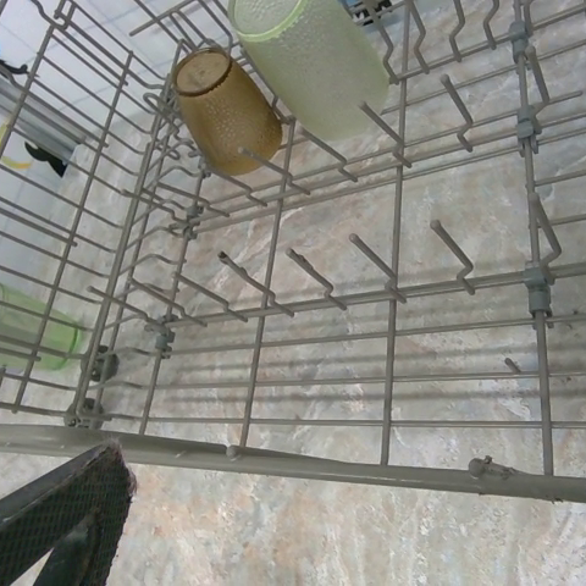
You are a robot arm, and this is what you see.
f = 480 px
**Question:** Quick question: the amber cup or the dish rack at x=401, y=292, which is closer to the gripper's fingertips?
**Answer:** the dish rack

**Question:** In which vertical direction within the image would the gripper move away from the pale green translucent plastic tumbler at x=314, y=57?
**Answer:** down

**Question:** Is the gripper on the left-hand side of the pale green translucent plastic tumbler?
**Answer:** no

